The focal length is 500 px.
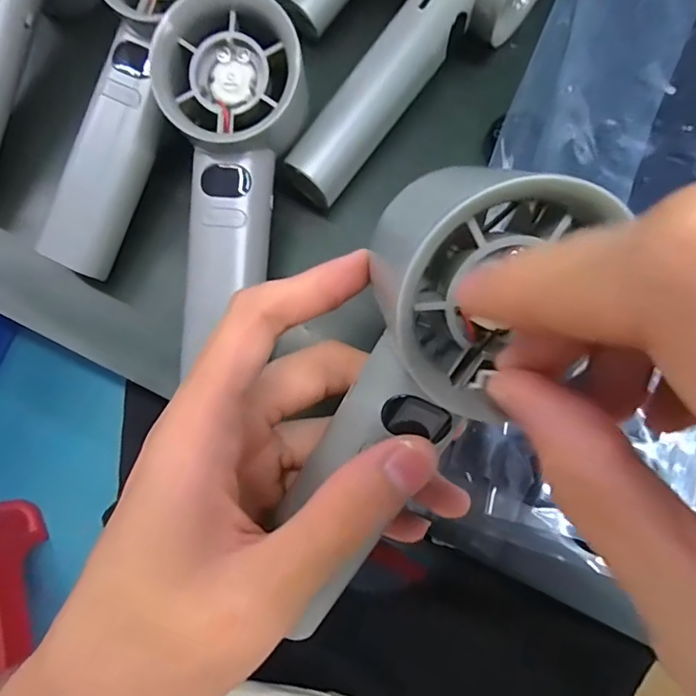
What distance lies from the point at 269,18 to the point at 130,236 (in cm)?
11.0

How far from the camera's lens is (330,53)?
254mm

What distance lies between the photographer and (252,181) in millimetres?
204

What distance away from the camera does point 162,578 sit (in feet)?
0.38

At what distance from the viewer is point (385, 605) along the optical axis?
0.47 m

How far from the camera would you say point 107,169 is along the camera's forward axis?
0.21m

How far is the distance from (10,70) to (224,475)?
0.23 metres

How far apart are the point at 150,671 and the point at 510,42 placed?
29.0 cm

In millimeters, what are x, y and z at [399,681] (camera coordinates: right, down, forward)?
(44, 301, 442)

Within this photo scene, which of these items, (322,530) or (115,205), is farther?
(115,205)

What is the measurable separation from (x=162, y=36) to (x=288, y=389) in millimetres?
146

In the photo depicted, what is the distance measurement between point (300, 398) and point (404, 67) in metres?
0.15

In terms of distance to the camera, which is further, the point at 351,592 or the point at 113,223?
the point at 351,592

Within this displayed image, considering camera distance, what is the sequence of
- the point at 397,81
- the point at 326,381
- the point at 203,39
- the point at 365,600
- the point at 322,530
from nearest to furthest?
1. the point at 322,530
2. the point at 326,381
3. the point at 203,39
4. the point at 397,81
5. the point at 365,600

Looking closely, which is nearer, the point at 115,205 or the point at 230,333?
the point at 230,333

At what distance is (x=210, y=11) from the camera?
0.627 ft

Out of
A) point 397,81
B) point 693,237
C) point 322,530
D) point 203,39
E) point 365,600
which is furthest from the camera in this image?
point 365,600

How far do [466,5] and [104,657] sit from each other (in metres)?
0.26

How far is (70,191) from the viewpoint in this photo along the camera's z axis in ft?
0.69

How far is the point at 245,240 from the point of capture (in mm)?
205

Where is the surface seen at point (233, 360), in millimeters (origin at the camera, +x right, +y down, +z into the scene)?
(-31, 3, 131)

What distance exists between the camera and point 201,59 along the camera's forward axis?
0.643ft

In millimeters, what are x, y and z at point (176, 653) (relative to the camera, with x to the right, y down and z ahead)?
(-40, 70, 111)
